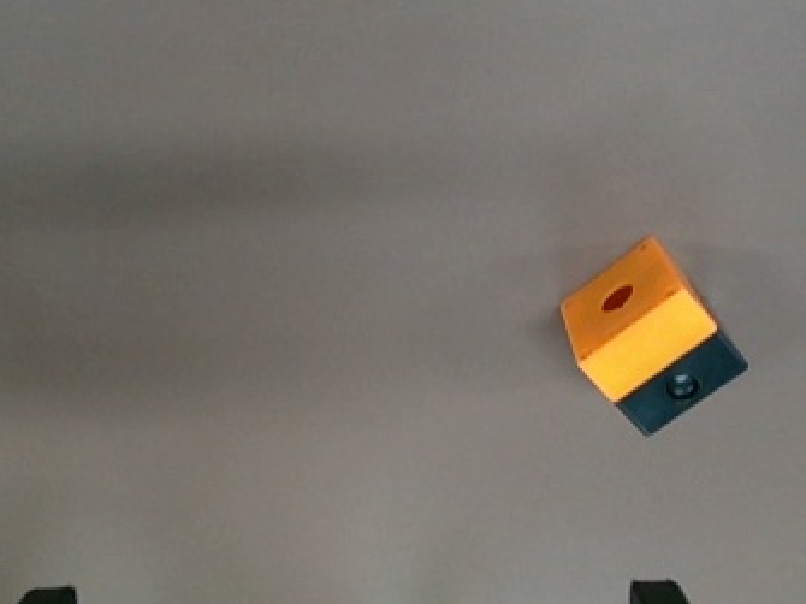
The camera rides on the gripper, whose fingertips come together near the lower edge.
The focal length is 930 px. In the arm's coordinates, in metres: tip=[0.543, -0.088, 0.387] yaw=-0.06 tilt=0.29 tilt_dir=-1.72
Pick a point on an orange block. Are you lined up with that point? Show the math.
Orange block: at (638, 314)
Where the gripper would land: (408, 89)
Gap right in the picture: about 0.126 m
Gap up in the picture: about -0.110 m
Picture right, in the arm's axes = (cos(yaw), sin(yaw)) = (cos(-0.06), sin(-0.06)) = (0.998, -0.060)
Picture up, in the arm's axes = (-sin(yaw), cos(yaw)) = (0.060, 0.998)
Move = gap right * picture right + gap up * picture up = 0.126 * (0.998, -0.060) + (-0.110) * (0.060, 0.998) = (0.119, -0.117) m
Target = tip + move = (0.543, -0.088) + (0.119, -0.117) = (0.662, -0.205) m
Distance to move = sqrt(0.119^2 + (-0.117)^2) = 0.167 m
Lined up (within 0.02 m)? 0.167 >= 0.02, so no
